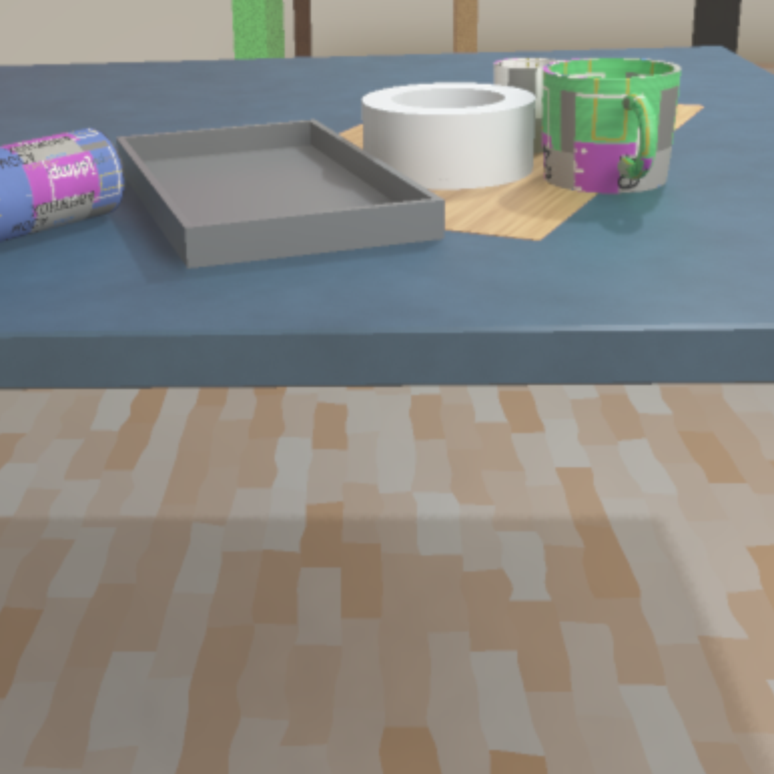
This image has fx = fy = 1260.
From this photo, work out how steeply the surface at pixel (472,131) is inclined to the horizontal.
90 degrees
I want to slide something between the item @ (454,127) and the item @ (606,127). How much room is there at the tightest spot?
0.7 cm
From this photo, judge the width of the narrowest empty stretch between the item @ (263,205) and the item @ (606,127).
10.7 cm
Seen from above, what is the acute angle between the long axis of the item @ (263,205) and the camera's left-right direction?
70 degrees
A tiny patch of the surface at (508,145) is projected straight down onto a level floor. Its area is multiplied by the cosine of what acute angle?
90 degrees
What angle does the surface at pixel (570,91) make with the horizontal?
89 degrees
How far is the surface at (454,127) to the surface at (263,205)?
13.2 cm
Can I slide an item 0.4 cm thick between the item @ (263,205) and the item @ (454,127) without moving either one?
yes
